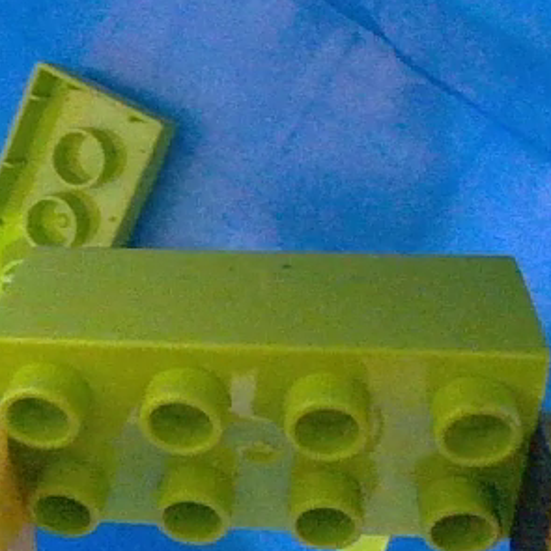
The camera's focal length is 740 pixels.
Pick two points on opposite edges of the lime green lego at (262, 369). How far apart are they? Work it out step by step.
True size ~ 3.6 cm
Endpoints: (259, 527), (265, 254)
Apparent size = sqrt((265 - 259)**2 + (527 - 254)**2) = 273 px
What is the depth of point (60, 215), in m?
0.165
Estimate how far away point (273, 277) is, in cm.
8.9
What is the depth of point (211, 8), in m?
0.160
